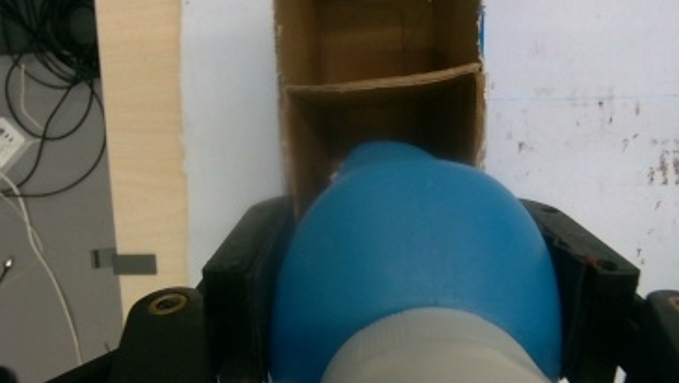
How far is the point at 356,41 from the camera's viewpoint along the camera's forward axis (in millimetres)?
348

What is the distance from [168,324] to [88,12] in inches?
50.22

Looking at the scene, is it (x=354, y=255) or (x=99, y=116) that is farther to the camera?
(x=99, y=116)

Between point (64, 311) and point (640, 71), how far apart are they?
4.683ft

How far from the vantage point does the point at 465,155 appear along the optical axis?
8.31 inches

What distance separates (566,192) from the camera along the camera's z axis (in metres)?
0.346

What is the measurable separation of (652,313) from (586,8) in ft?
1.158

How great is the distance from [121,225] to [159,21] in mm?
201

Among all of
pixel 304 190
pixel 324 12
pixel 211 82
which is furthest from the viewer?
pixel 211 82

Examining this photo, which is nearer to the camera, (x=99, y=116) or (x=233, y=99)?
(x=233, y=99)

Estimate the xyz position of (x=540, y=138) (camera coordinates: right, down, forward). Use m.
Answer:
(0.176, -0.046, 0.344)

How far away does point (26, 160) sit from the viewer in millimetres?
1154

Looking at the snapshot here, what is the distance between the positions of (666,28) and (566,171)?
0.468 feet

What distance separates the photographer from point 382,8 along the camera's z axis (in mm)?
344

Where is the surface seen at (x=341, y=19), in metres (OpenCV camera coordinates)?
(0.002, -0.147, 0.348)

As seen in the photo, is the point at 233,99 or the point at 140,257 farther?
the point at 140,257

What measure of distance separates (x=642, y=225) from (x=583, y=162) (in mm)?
80

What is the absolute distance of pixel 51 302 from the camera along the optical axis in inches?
46.88

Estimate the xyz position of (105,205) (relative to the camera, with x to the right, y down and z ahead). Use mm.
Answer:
(-646, 39, 1147)

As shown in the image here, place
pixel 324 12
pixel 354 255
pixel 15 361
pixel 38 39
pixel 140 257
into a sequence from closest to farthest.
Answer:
pixel 354 255, pixel 324 12, pixel 140 257, pixel 38 39, pixel 15 361

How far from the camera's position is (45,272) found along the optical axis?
46.53 inches

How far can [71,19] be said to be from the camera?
42.55 inches

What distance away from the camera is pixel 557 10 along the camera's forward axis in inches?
13.07
